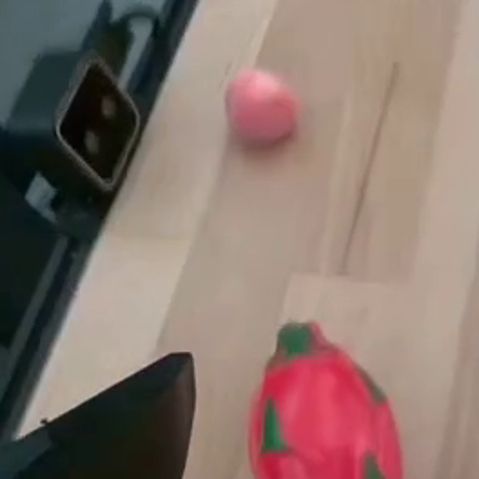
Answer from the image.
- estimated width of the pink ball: 0.030 m
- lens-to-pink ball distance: 0.250 m
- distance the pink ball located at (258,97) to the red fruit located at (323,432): 0.147 m
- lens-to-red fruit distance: 0.168 m
